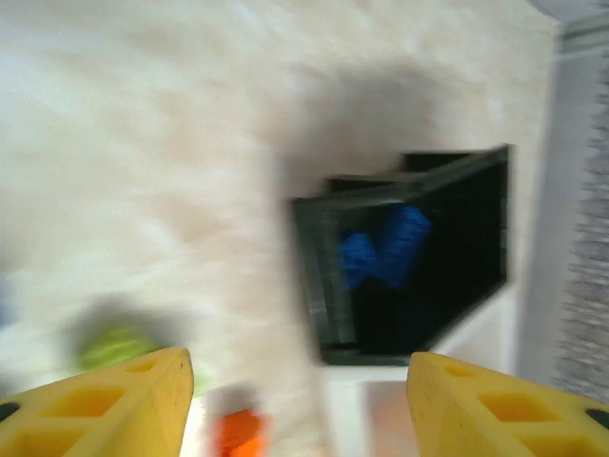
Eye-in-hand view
The camera depth at the surface at (521,319) is 59.5 cm.
Checking the surface at (528,350) against the surface at (332,62), the one with less depth is the surface at (332,62).
The depth of the surface at (523,223) is 50.6 cm.
The vector from the surface at (320,383) to the surface at (521,319) has a length of 44.7 cm.
Taking depth into account, the surface at (528,350) and the surface at (523,223) are 22.8 cm apart.
